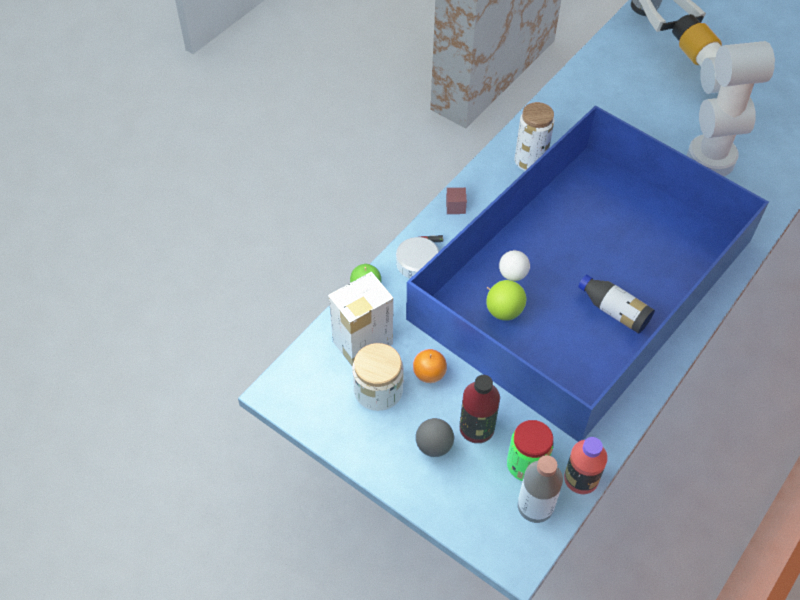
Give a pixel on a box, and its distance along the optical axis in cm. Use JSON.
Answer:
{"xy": [361, 316], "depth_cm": 171.9}

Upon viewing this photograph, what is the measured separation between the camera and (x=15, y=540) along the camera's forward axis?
2324 millimetres

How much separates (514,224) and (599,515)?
78.6 cm

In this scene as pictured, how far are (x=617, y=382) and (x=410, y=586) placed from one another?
2.757 feet

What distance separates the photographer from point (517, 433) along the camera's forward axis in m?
1.639

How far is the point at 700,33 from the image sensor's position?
86.93 inches

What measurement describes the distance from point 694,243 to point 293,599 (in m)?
1.169

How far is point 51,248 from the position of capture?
2.824 metres

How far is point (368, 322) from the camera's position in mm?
1748

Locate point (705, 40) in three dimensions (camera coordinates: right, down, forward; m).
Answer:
(0.671, -0.570, 2.197)

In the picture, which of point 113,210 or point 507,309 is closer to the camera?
point 507,309

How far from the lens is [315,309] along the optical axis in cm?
271.0

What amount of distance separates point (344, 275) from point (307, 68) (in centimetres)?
85.5

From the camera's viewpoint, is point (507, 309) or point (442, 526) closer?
point (442, 526)

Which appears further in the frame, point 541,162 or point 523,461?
point 541,162

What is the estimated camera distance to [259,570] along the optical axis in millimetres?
2287

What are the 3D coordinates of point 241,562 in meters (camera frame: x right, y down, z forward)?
(-0.364, 0.603, 2.298)

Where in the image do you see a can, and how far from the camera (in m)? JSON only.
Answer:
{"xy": [414, 255], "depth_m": 1.939}

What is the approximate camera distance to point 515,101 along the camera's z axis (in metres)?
3.184
